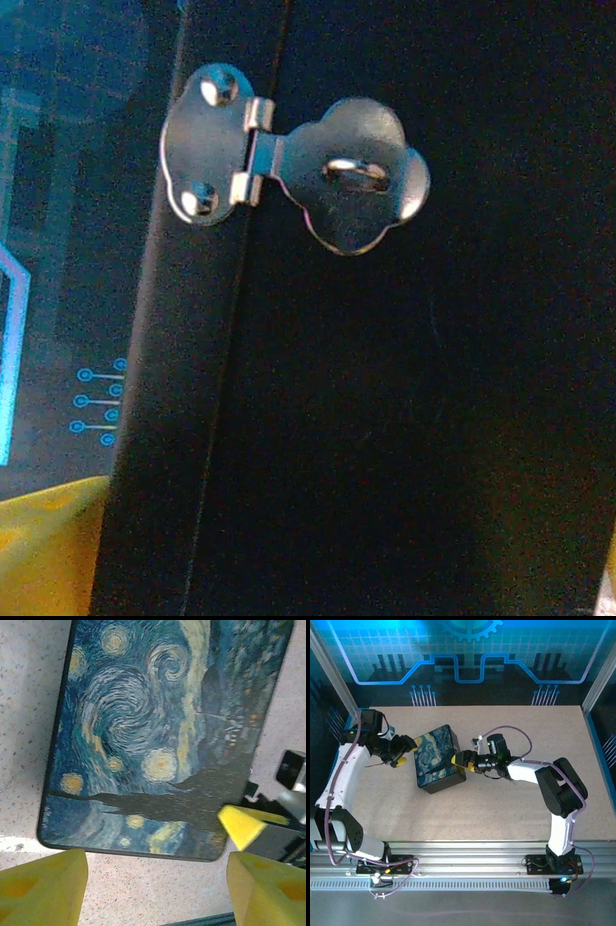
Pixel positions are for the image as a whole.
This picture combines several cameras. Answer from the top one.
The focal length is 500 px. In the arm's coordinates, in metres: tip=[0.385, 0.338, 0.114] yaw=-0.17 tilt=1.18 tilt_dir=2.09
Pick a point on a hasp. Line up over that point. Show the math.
Hasp: pixel (316, 173)
Going straight down, the gripper lands at: (362, 499)
Gap right in the image: about 0.028 m, ignoring height (the point only appears left of the landing spot because of the viewpoint)
Gap up in the image: about 0.045 m
Image right, in the arm's axes = (cos(yaw), sin(yaw)) = (cos(-0.17), sin(-0.17)) = (0.986, -0.169)
Image up, in the arm's axes = (-sin(yaw), cos(yaw)) = (0.169, 0.986)
Move = gap right * image right + gap up * image up = 0.028 * (0.986, -0.169) + 0.045 * (0.169, 0.986) = (0.035, 0.040) m
New position = tip + move = (0.385, 0.338) + (0.035, 0.040) = (0.420, 0.378) m
Length of the move = sqrt(0.035^2 + 0.040^2) = 0.053 m
Lined up already (within 0.02 m)? 0.053 >= 0.02, so no
